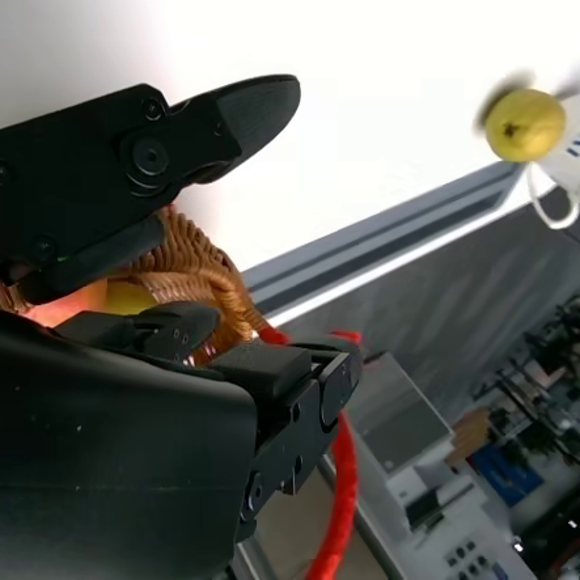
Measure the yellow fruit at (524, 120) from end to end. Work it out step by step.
Actual size ≈ 5.5 cm
Edge pixels: (524, 89), (524, 161)
Size in the image = 161 - 89 = 72 px
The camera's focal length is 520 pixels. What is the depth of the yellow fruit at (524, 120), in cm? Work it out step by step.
Distance = focal length · actual size / size in the image = 520 · 5.5 / 72 = 39.7 cm
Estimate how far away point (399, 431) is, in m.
2.89
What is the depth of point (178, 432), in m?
0.07
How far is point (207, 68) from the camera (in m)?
0.25
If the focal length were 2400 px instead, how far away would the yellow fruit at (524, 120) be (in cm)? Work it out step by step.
Distance = focal length · actual size / size in the image = 2400 · 5.5 / 72 = 183.3 cm
